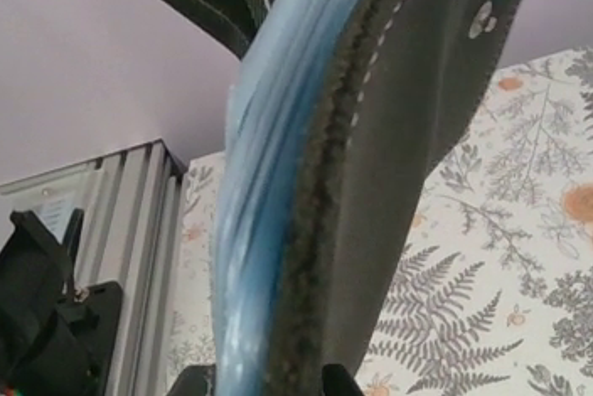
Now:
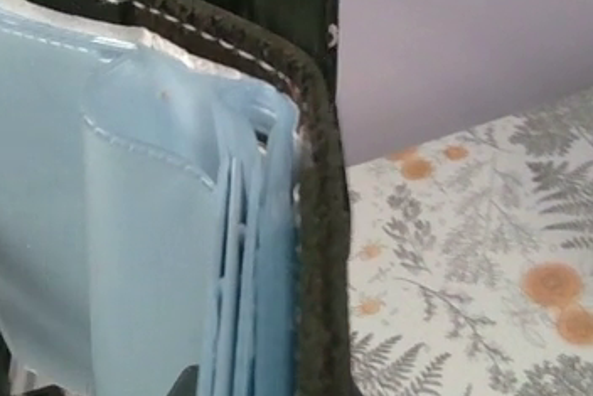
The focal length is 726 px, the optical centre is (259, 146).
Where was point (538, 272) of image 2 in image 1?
[579, 191]
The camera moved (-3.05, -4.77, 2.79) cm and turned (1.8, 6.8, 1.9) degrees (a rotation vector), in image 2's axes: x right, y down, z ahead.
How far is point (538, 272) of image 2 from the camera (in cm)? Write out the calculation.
Same point in image 1: (579, 191)
Lens distortion: small
Corrected for the turn = (579, 191) rotated by (-1.8, -6.8, -1.9) degrees = (483, 203)
Disparity in y = 203 - 272 = -69 px
Pixels from centre = 203 - 146 = 57 px
Depth = (focal length * move down - pixels from centre * move ahead) / disparity = (726 * (-4.77) - 57 * 2.79) / (-69) = (-3463.02 - 159.03) / (-69) = -3622.05 / (-69) = 52.5 cm
